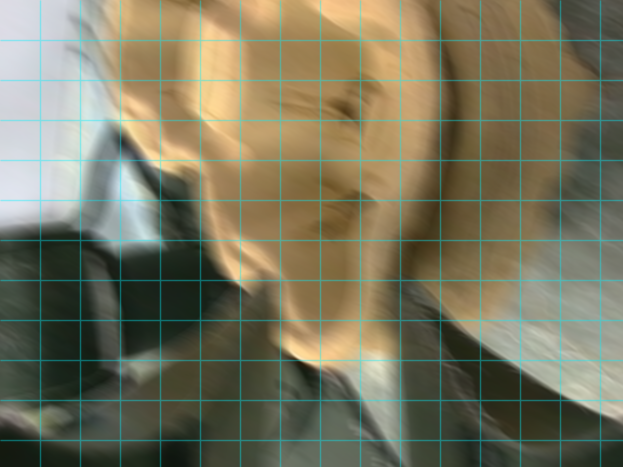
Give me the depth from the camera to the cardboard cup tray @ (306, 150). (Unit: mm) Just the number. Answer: 225
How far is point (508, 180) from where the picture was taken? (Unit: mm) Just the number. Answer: 152
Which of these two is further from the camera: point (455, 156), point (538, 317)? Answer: point (538, 317)
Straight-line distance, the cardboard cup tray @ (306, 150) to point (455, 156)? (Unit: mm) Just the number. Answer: 88
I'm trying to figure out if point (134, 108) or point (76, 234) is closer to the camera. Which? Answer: point (134, 108)
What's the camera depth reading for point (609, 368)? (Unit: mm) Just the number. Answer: 204
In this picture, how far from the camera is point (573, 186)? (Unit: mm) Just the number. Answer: 205
